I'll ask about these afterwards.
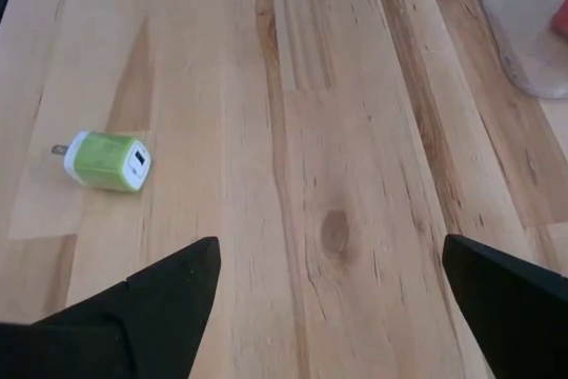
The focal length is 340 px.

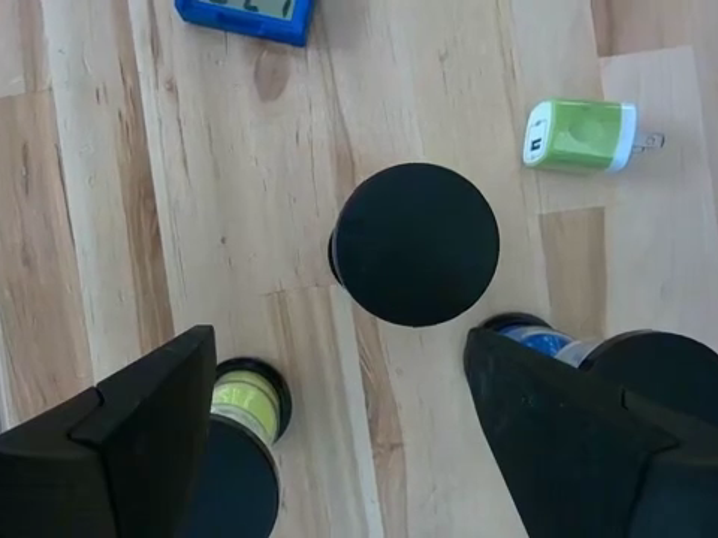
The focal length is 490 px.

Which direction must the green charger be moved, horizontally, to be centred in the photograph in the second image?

left

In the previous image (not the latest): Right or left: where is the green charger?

left

